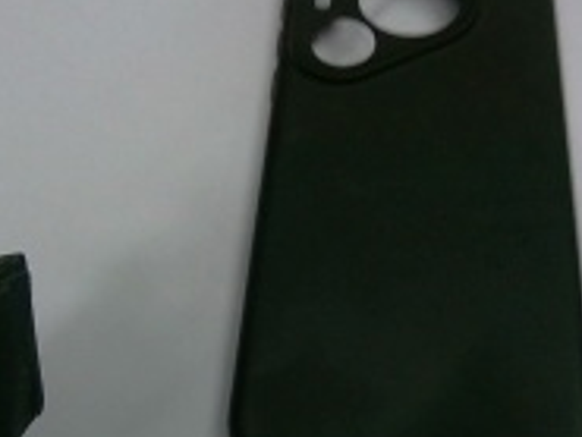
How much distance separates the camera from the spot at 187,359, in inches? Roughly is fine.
The depth is 6 in.
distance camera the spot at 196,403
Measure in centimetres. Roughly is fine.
I'd estimate 14 cm.
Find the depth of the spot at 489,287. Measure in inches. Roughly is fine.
Approximately 6 in.
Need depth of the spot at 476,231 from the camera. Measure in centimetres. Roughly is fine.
That's 15 cm.
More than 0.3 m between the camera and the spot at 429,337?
no
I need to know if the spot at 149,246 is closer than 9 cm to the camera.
no
